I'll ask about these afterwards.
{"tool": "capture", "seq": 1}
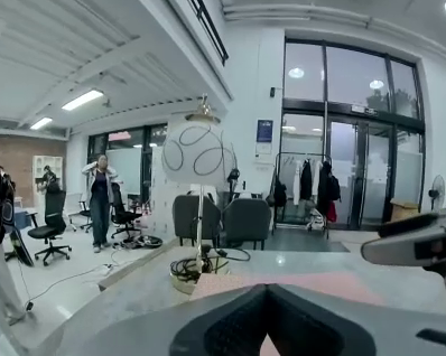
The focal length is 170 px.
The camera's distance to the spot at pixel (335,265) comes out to 0.38 m.
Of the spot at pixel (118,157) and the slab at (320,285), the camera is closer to the slab at (320,285).
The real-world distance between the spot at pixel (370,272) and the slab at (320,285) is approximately 0.26 m.
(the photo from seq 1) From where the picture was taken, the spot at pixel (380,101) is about 2.70 m away.
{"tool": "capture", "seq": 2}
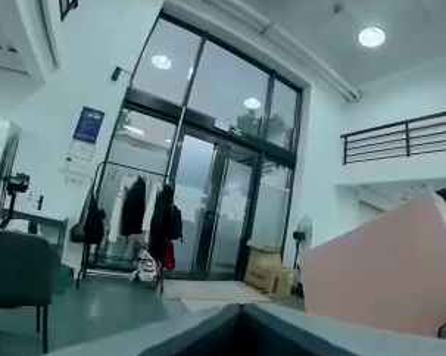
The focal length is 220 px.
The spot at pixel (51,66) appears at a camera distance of 2.35 m.
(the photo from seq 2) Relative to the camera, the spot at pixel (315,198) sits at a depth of 4.55 m.
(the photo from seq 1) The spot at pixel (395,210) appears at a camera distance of 2.28 m.
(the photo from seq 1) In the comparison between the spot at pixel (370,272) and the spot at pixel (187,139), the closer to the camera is the spot at pixel (187,139).
